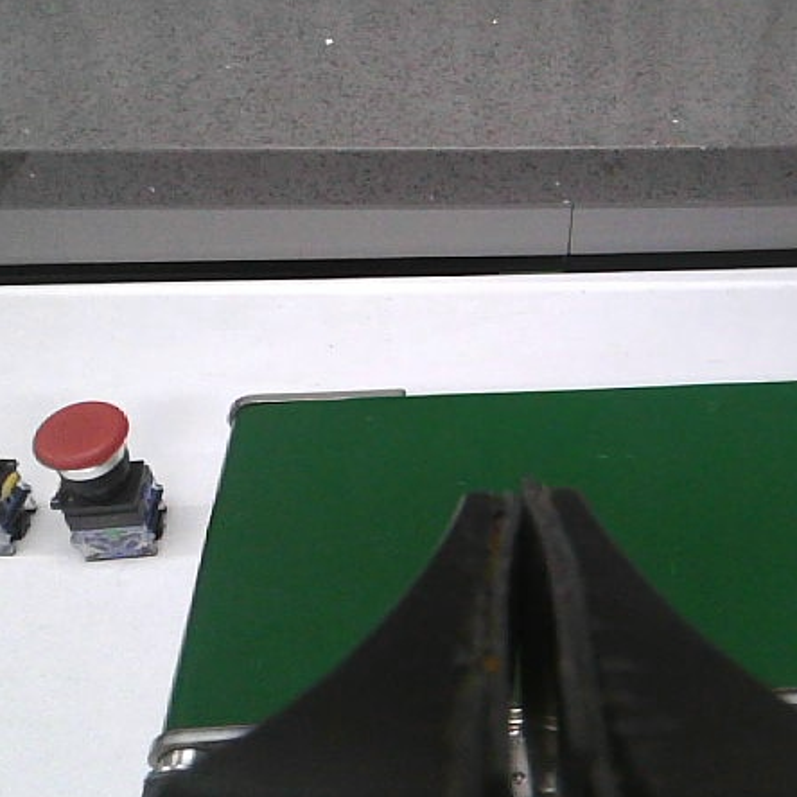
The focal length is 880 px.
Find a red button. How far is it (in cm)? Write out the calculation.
Position in the image: (85, 435)
Edge pixels: (35, 436), (126, 436)
Span in pixels = 126 - 35 = 91 px
True span ≈ 3.8 cm
Depth = focal length * true span / span in pixels = 880 * 3.8 / 91 = 36.7 cm
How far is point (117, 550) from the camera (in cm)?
41.9
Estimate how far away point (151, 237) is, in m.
0.568
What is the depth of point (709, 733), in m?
0.064
